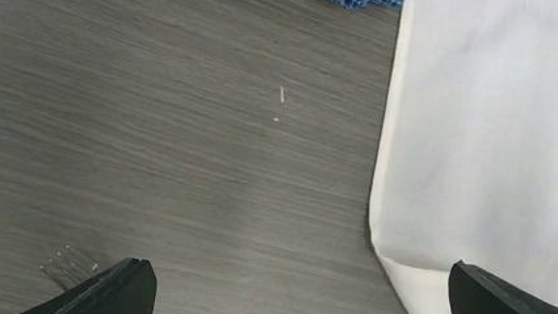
Determine if the end effector, advanced 2 inches along its pointing direction, would still be short of the silver fork. Yes.
I need to center on the silver fork. Shift left or right? left
